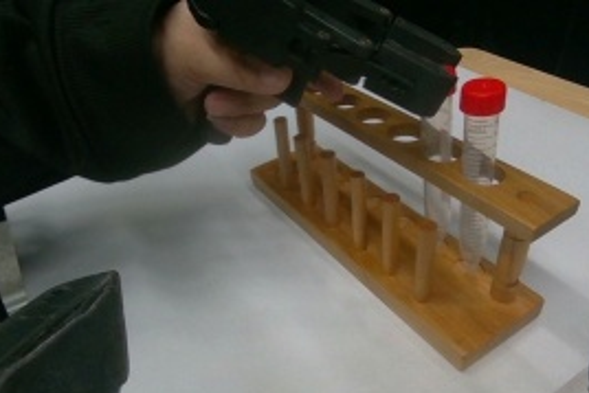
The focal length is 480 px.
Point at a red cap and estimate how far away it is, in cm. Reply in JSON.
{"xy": [482, 91], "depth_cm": 22.3}
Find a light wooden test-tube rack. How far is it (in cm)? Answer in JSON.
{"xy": [467, 308], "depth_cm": 27.7}
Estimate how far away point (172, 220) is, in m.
0.391
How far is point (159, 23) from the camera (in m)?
0.247
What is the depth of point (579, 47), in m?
1.335
